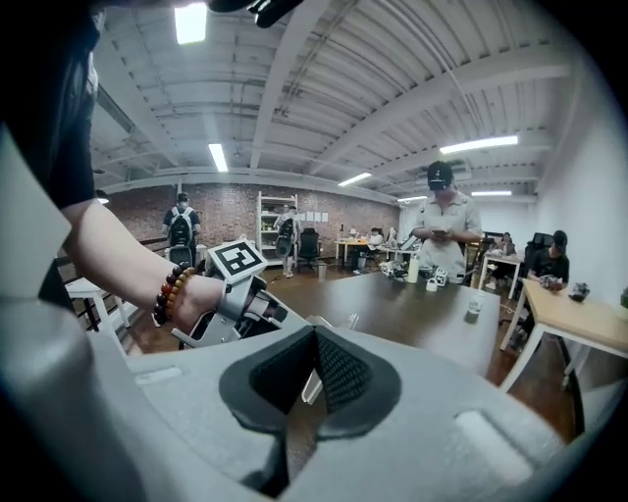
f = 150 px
If I'm looking through this camera, how far away is pixel x=412, y=212?
(1) 4.83 m (2) 7.68 m
1
If I'm looking through this camera, how far away is pixel x=373, y=167?
(1) 6.25 m (2) 3.96 m
2
If I'm looking through this camera, how far away is pixel x=420, y=185?
(1) 0.89 m (2) 8.09 m (3) 1.86 m (4) 3.88 m
4
